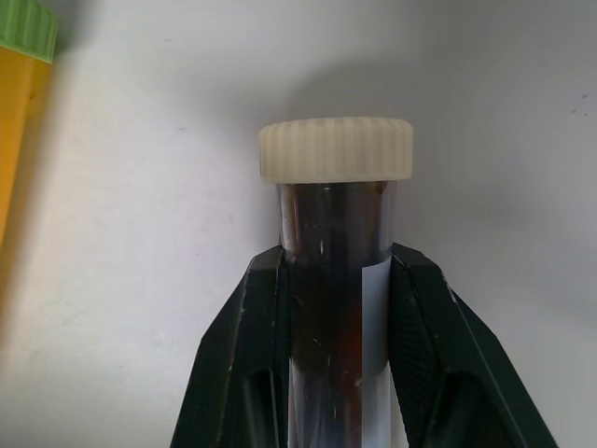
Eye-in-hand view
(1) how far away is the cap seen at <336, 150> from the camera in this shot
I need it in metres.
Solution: 0.070 m
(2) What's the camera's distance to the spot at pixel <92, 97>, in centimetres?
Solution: 9.9 cm
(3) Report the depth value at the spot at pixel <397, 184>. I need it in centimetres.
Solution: 9.5 cm
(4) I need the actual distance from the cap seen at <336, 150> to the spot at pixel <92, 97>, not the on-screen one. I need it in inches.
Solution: 2.9 in
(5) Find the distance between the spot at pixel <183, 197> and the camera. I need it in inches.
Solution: 4.1 in
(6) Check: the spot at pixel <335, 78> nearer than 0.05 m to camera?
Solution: nope
